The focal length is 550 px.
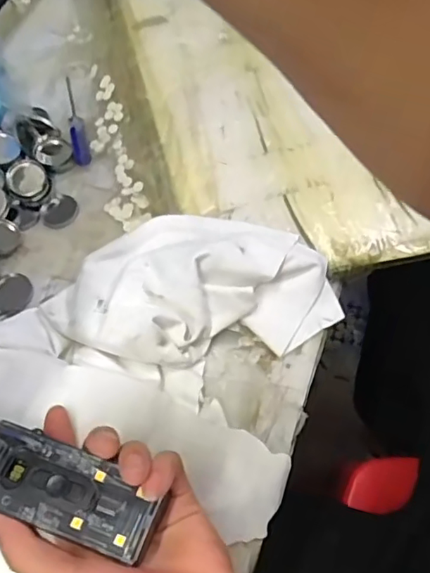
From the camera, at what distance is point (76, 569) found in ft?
0.85

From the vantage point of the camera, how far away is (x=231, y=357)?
400 millimetres

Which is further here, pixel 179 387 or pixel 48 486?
pixel 179 387

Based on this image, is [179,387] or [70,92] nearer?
[179,387]

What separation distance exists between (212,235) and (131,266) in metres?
0.06

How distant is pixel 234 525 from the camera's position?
34.2 centimetres

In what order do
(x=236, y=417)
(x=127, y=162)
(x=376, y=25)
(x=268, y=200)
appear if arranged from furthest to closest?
(x=127, y=162), (x=268, y=200), (x=236, y=417), (x=376, y=25)

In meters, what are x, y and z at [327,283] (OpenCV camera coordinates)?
(0.086, -0.002, 0.411)

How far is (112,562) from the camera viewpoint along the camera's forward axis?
0.860 ft

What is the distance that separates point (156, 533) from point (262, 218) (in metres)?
0.24

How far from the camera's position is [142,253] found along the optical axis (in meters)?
0.41

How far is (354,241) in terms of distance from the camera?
1.380ft

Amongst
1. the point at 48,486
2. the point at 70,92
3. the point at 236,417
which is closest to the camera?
the point at 48,486

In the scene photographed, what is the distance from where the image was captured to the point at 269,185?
1.448 feet

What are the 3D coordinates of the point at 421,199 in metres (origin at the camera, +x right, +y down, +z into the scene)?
(0.083, -0.035, 0.216)

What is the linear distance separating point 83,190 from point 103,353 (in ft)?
0.55

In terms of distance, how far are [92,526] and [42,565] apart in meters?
0.03

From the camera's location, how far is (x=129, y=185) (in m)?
0.48

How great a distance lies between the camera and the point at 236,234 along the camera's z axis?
1.332ft

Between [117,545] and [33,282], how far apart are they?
242 mm

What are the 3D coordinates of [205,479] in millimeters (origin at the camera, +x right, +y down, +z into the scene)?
(-6, 126, 351)

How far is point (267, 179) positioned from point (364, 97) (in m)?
0.27

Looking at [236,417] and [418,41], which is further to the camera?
[236,417]
